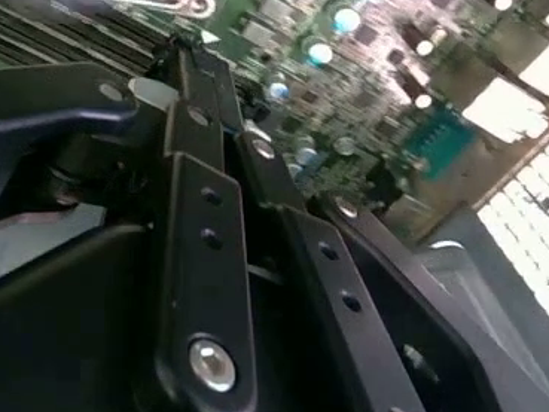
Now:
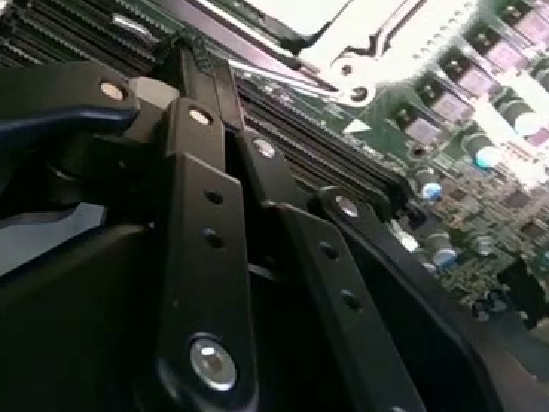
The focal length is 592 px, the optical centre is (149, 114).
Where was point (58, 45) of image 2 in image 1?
out of view
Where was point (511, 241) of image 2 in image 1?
[370, 141]
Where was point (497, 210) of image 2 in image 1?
[350, 111]
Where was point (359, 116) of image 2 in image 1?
[205, 27]
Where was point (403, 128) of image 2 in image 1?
[243, 34]
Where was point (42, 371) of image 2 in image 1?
on the gripper
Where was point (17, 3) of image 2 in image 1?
out of view
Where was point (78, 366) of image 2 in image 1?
on the gripper
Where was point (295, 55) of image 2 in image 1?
out of view
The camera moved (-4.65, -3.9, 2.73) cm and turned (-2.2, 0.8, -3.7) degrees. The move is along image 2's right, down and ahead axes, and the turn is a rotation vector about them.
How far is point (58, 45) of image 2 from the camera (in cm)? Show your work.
In image 1: out of view, so can't triangulate
Estimated depth ~ 17.3 cm
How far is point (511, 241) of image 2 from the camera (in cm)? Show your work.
In image 1: (370, 141)
Lens distortion: small
With the camera's turn undone = (370, 141) rotated by (2.2, -0.8, 3.7) degrees = (359, 132)
Disparity in x = 359 - 511 = -152 px
Pixels from centre = 359 - 149 = 210 px
Depth = (focal length * move right - pixels from centre * move ahead) / disparity = (592 * (-4.65) - 210 * 2.73) / (-152) = (-2752.8 - 573.3) / (-152) = -3326.1 / (-152) = 21.9 cm
